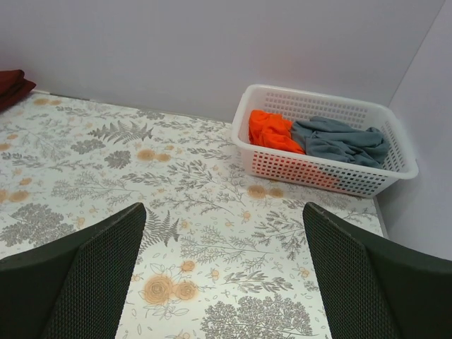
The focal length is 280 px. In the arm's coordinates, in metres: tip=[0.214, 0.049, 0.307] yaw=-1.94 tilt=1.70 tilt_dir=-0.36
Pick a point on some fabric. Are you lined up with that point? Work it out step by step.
Fabric: at (269, 130)
Going straight down, the gripper lands: below the image
Offset right in the image ~ 0.100 m
Offset up in the image ~ 0.381 m
Image right, in the arm's axes = (cos(yaw), sin(yaw)) = (cos(-1.94), sin(-1.94)) = (-0.361, -0.933)
Image up, in the arm's axes = (-sin(yaw), cos(yaw)) = (0.933, -0.361)
Move = offset right * image right + offset up * image up = 0.100 * (-0.361, -0.933) + 0.381 * (0.933, -0.361) = (0.319, -0.231) m
New position = tip + move = (0.214, 0.049) + (0.319, -0.231) = (0.533, -0.182) m
Length of the move = sqrt(0.319**2 + (-0.231)**2) = 0.394 m
Lined up (within 0.02 m)? 0.394 >= 0.02, so no
